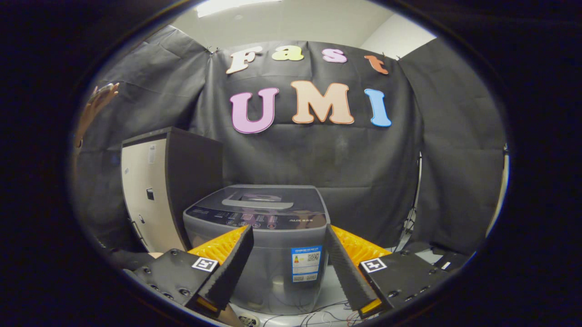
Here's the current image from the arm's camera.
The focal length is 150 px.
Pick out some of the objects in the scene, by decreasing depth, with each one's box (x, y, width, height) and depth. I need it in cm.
- purple letter: [230, 88, 49, 46]; 74.3 cm
- blue letter: [365, 89, 26, 38]; 72.1 cm
- yellow letter: [291, 81, 63, 43]; 69.6 cm
- gray washing machine: [183, 185, 147, 129]; 27.9 cm

